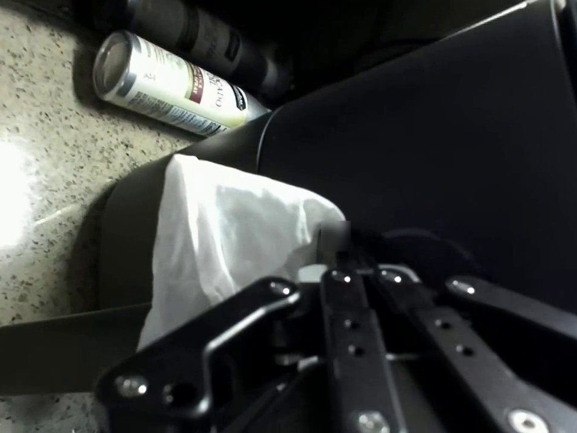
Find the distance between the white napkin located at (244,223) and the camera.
170 mm.

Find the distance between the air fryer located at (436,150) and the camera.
167 mm.

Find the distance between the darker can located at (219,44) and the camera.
390 mm.

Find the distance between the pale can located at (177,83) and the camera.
336 mm.

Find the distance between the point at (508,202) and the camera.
148 mm.

